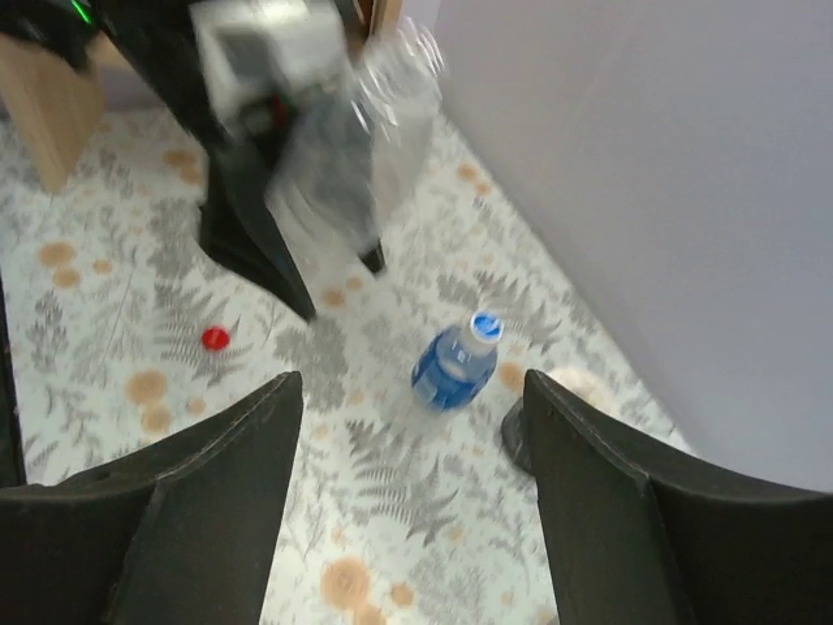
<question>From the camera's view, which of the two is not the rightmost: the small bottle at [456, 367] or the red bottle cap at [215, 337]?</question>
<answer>the red bottle cap</answer>
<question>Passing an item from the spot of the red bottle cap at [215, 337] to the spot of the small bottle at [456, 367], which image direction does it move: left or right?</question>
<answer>right</answer>
